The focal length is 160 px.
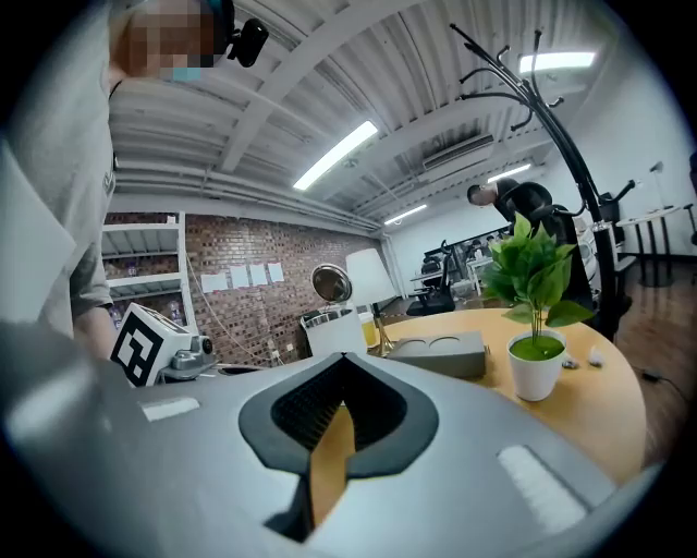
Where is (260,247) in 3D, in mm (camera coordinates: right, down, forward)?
(-1290, -379, 2273)

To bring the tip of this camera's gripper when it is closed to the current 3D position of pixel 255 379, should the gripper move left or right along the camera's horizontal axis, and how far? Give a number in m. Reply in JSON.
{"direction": "left", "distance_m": 0.037}

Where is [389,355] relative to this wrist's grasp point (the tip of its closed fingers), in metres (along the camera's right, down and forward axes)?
(0.119, 0.171, 0.308)

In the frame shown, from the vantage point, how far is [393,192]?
3.336 meters

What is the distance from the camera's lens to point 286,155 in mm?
1942

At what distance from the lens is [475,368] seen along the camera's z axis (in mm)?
284

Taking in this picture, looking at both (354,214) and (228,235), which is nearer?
(228,235)

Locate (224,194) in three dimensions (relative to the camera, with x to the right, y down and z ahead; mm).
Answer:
(-1613, -1036, 1753)

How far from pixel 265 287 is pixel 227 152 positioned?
1.767 meters

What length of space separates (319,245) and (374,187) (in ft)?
5.881

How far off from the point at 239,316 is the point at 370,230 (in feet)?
14.092

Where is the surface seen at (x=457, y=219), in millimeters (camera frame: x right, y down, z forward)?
(3036, -1488, 3957)

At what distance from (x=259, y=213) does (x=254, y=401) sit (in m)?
2.865

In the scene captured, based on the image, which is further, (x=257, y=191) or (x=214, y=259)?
(x=257, y=191)

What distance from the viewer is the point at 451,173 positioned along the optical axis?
284.6cm

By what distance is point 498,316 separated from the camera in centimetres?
50.9

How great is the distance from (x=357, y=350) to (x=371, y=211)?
4.038 metres

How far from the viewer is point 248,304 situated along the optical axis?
193.8 cm

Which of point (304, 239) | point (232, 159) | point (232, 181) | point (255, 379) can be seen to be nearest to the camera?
point (255, 379)

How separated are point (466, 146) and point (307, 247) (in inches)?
133.26

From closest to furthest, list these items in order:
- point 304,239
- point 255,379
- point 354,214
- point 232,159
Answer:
point 255,379
point 232,159
point 304,239
point 354,214

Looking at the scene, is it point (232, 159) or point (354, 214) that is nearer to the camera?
point (232, 159)

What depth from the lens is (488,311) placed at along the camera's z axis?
0.592 metres

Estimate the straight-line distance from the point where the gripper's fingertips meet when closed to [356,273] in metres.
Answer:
0.421

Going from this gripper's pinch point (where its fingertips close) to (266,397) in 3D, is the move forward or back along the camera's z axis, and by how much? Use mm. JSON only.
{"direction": "back", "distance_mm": 51}

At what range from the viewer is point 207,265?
1.618 m

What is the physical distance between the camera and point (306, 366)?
3.22 inches
